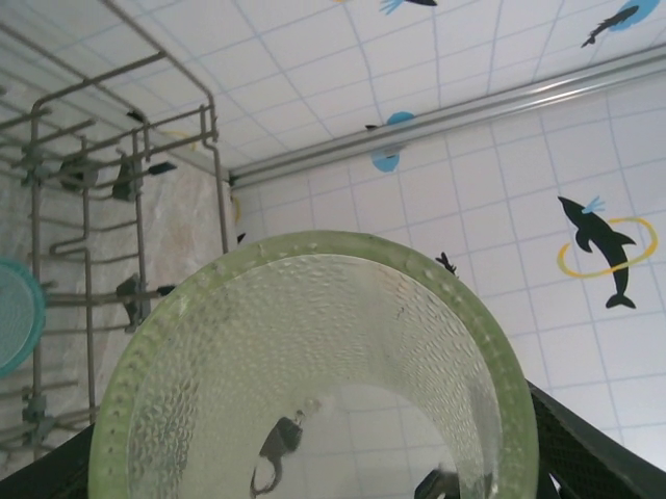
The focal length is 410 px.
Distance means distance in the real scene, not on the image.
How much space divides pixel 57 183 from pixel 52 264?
0.234ft

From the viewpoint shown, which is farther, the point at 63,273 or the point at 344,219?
the point at 344,219

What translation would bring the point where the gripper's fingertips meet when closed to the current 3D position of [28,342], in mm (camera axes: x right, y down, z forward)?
(-139, 9, 88)

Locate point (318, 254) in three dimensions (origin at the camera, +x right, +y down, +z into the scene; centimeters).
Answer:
(-0.2, 0.0, 7.4)

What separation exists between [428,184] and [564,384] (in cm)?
37.1

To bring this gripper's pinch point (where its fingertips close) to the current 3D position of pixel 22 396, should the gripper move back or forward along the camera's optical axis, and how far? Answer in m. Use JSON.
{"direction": "forward", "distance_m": 0.184}

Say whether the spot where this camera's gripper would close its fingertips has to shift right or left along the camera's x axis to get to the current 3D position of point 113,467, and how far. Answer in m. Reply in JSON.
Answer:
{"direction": "left", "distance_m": 0.036}

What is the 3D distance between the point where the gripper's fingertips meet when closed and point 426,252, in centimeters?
60.0

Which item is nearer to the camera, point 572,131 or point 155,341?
point 155,341

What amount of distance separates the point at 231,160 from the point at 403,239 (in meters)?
0.328

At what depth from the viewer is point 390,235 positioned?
0.693 m

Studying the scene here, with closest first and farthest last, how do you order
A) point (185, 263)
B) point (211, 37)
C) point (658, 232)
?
1. point (211, 37)
2. point (185, 263)
3. point (658, 232)

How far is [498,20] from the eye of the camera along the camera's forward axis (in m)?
0.465

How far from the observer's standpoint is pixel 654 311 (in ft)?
1.903

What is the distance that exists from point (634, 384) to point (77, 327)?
2.326 feet

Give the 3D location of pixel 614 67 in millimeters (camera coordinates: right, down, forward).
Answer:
(416, -271, 593)

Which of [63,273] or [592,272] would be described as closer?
[63,273]

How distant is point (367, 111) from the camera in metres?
0.625

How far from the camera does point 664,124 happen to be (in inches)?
23.42

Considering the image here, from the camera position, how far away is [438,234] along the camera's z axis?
671 millimetres

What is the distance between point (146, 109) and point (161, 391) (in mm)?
529

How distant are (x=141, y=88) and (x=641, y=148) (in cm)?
69.8

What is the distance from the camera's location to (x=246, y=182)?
75.0cm

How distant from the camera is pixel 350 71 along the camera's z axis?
20.21 inches

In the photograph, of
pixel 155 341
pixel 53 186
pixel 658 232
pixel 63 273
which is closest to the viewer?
pixel 155 341

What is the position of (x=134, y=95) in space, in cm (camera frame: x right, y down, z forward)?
(-23.6, -18.7, 48.3)

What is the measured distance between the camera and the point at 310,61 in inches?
19.00
